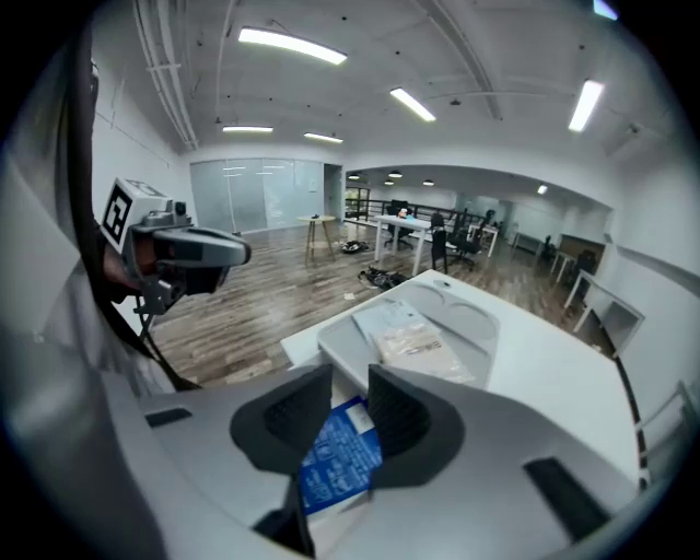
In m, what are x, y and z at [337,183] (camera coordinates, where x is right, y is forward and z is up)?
(-0.519, 5.525, 3.669)

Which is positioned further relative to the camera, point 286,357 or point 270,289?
point 270,289

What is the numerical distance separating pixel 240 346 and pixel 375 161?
18.715 ft

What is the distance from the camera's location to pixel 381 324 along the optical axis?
0.724ft

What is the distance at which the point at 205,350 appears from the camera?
1030 millimetres

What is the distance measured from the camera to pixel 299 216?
5.24 metres

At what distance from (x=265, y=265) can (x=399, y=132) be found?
4.85m

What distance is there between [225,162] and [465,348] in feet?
19.77

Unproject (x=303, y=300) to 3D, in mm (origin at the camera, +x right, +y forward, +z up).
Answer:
(-516, 1728, -188)

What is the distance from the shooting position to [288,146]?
13.544ft

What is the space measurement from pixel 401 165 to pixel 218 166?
205.42 inches

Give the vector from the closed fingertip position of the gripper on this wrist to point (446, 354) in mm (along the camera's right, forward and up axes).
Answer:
(121, 66, -33)

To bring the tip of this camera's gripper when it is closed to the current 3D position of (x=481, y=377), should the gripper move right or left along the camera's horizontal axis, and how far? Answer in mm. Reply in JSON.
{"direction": "right", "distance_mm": 153}

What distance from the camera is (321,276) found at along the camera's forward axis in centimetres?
222.2

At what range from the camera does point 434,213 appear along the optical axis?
1886 millimetres

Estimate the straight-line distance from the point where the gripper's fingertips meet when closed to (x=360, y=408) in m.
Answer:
0.12

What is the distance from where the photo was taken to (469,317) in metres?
0.23

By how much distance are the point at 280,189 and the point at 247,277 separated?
3890 mm

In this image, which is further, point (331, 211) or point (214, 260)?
point (331, 211)

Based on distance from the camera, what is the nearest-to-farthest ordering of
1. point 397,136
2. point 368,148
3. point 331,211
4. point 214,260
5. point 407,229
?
point 214,260 < point 407,229 < point 397,136 < point 368,148 < point 331,211

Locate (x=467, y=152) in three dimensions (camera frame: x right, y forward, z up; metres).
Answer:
(2.662, 2.732, 2.993)

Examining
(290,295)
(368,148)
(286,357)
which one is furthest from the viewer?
(368,148)

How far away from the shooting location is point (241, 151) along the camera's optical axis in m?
3.47

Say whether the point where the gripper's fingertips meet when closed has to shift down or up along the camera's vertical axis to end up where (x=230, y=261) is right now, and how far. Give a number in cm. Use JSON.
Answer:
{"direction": "up", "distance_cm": 7.5}

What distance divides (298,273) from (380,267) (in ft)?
4.04

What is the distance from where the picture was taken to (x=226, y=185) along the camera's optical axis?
12.007ft

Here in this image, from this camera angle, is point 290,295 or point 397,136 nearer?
point 290,295
